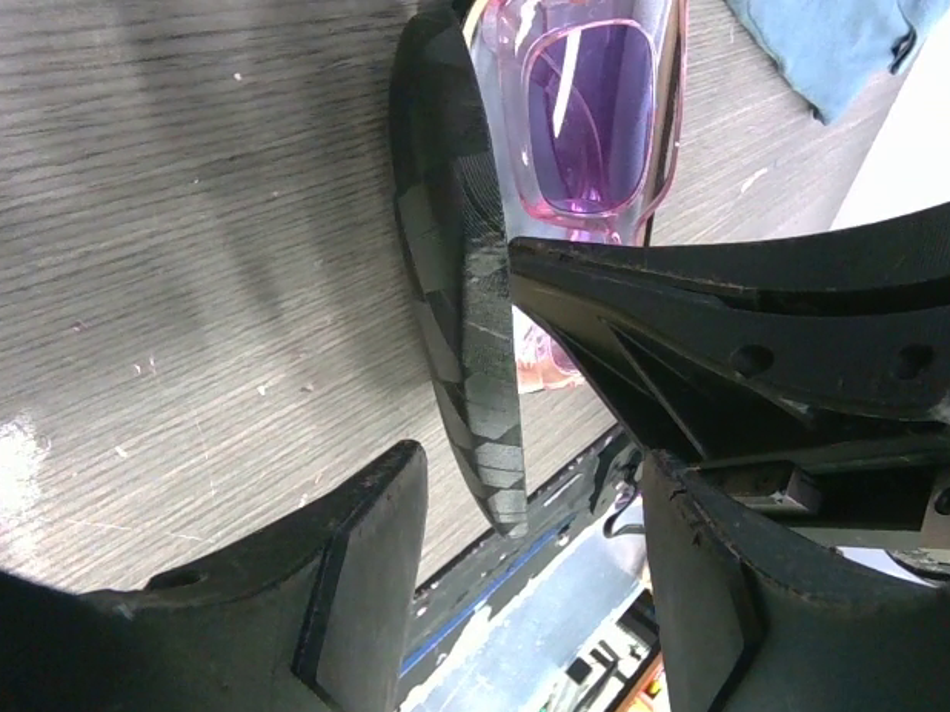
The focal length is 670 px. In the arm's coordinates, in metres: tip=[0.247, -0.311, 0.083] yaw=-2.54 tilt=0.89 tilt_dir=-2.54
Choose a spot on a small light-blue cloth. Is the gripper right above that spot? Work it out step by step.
Small light-blue cloth: pixel (833, 39)
Where the gripper would land: (334, 316)
Offset right in the image ≈ 0.283 m
Offset up in the image ≈ -0.016 m (measured parallel to the ground, though from here the point appears above the landing spot)
Image right, in the arm's axes = (cos(yaw), sin(yaw)) = (cos(-2.54), sin(-2.54)) = (-0.824, -0.566)
Image up, in the arm's axes = (-sin(yaw), cos(yaw)) = (0.566, -0.824)
Move = offset right · image right + offset up · image up = 0.283 · (-0.824, -0.566) + (-0.016) · (0.566, -0.824) = (-0.242, -0.147) m
Goal = tip + move = (0.247, -0.311) + (-0.242, -0.147) = (0.005, -0.458) m
Length of the move = √((-0.242)² + (-0.147)²) = 0.283 m
Lined up (within 0.02 m)? 0.283 ≥ 0.02, so no
